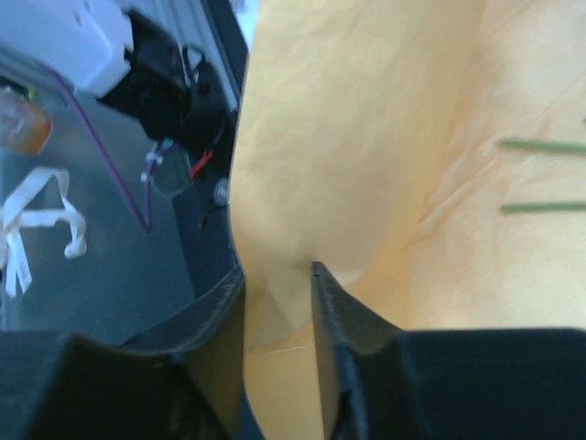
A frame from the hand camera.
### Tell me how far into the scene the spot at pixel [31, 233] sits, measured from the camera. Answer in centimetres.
60 centimetres.

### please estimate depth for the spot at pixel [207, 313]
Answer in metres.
0.09 metres.

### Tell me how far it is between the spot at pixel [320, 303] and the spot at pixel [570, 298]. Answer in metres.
0.24 metres.

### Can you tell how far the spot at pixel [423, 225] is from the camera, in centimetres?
30 centimetres.

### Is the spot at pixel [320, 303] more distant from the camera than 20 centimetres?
Nope.

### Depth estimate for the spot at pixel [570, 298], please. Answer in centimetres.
25 centimetres.

